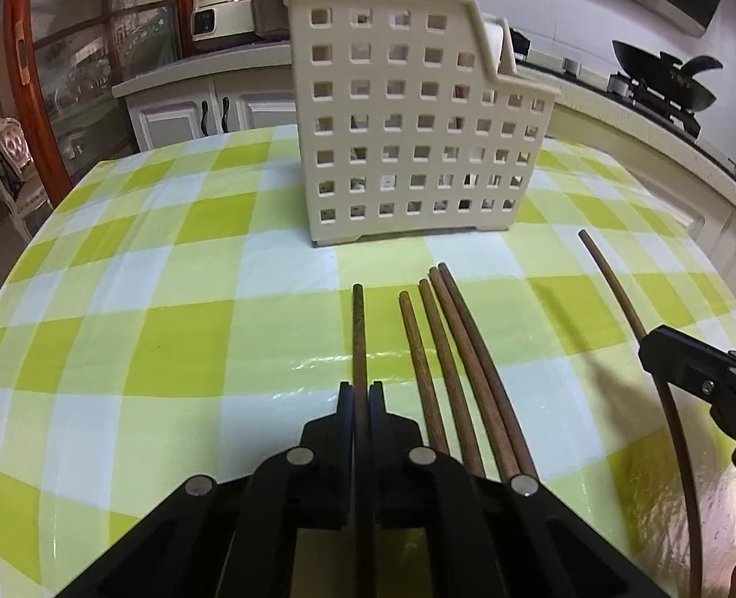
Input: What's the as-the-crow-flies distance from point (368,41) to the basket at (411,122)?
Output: 0.047 m.
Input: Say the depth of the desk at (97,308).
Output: 0.158 m.
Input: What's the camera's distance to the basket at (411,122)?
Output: 0.144 m.
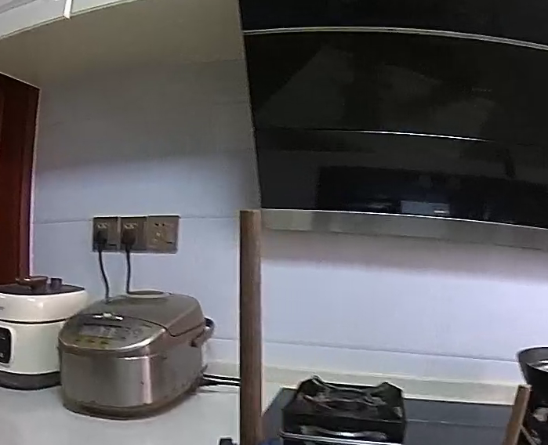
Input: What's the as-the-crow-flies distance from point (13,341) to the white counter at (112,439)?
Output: 0.380 m.
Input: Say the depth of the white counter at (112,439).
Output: 0.720 m.
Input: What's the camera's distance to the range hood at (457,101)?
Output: 0.868 m.
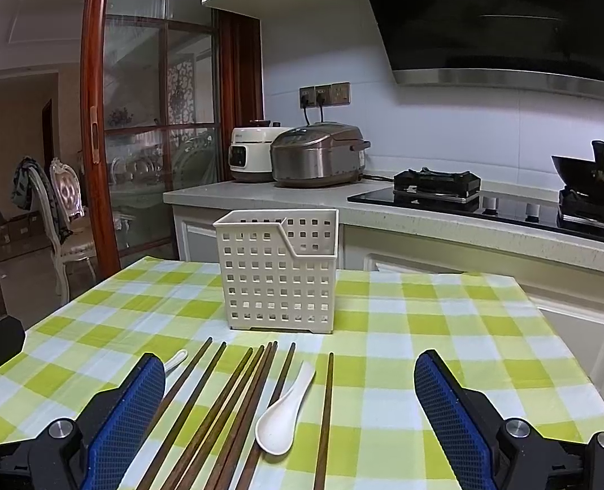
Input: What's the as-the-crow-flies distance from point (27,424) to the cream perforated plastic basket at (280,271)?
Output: 0.348 m.
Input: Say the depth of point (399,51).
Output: 1.009 m.
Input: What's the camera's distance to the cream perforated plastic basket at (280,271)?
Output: 0.417 m.
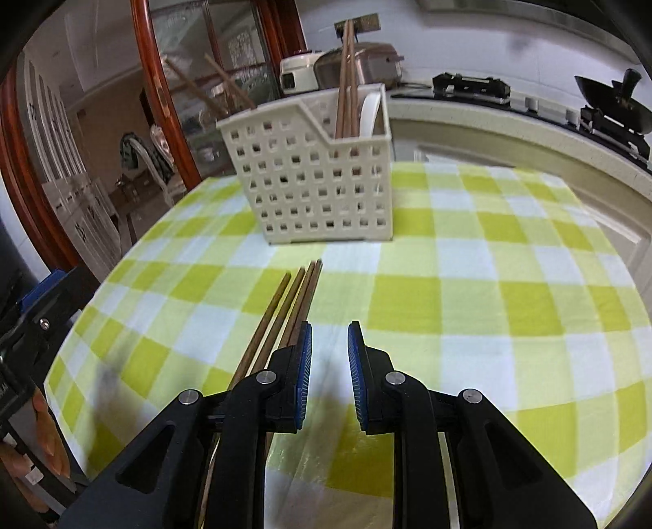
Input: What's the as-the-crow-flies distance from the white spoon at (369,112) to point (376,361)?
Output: 0.218 m.
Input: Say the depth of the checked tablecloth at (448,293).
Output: 0.187 m.
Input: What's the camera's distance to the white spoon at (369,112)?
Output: 0.205 m.
